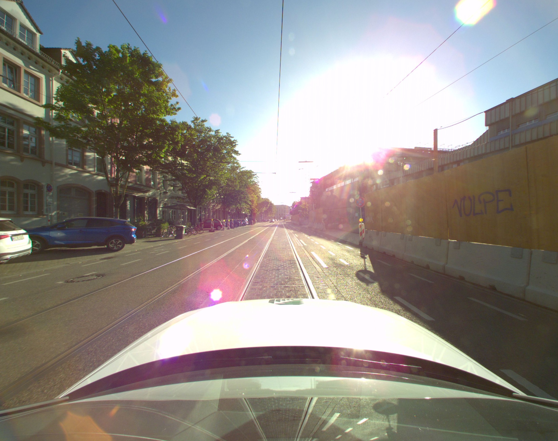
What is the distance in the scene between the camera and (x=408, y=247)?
7920mm

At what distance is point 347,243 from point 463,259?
8.26 meters

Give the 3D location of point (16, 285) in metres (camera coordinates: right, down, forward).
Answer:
(-6.48, 1.59, 5.08)

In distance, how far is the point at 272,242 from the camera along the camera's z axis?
43.4 feet

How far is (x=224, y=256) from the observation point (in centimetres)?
844

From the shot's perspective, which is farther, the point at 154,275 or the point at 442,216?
the point at 442,216

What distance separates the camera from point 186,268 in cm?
635

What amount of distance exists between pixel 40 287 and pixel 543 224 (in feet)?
34.8

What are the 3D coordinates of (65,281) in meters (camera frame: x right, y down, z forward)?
(-5.57, 1.57, 5.36)

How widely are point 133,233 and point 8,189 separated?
280 inches

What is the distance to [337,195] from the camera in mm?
74662

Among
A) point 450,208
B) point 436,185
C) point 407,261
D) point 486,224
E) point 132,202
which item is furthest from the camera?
point 132,202

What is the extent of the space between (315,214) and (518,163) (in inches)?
1109

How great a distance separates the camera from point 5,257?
19.6 ft

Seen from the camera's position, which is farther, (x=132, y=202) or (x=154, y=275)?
(x=132, y=202)

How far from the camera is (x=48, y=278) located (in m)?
5.79

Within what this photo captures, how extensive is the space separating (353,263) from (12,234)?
10.7 metres

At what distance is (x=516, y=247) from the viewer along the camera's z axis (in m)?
4.31

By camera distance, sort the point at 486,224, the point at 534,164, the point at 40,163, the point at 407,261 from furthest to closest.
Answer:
1. the point at 40,163
2. the point at 407,261
3. the point at 486,224
4. the point at 534,164

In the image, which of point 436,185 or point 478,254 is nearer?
point 478,254

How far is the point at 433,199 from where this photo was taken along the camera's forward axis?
21.8 ft

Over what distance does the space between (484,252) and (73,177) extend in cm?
2175

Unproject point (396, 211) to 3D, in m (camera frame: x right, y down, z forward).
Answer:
(4.81, -0.32, 8.86)
